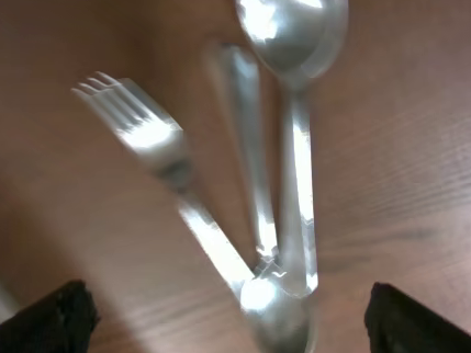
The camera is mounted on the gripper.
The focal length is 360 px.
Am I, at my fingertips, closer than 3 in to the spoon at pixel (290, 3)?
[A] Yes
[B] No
[B] No
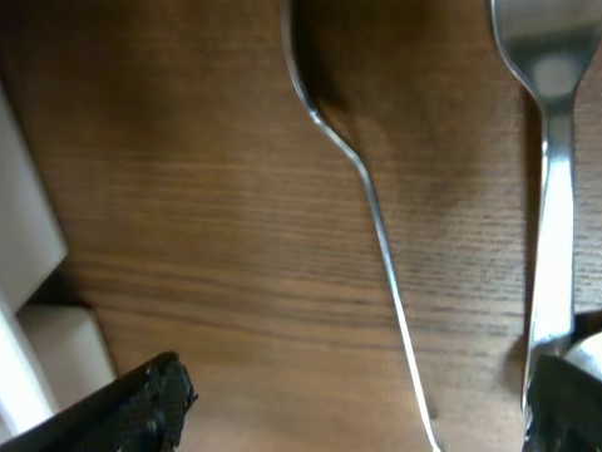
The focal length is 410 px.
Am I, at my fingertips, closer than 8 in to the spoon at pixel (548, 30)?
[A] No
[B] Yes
[B] Yes
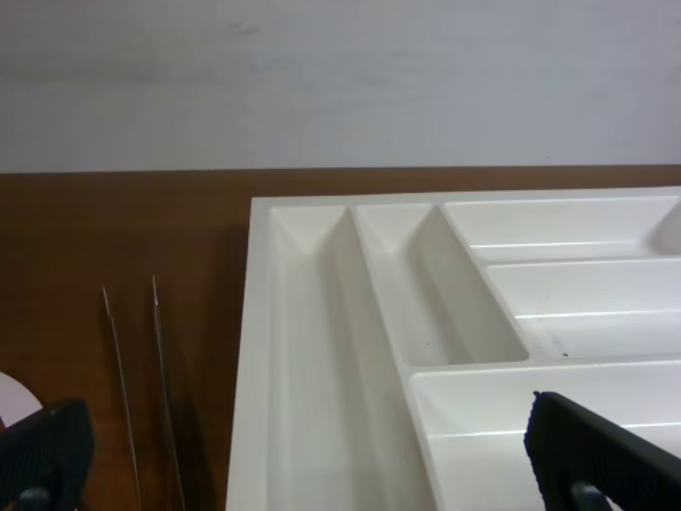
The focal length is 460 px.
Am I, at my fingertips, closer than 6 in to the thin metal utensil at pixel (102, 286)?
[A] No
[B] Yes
[A] No
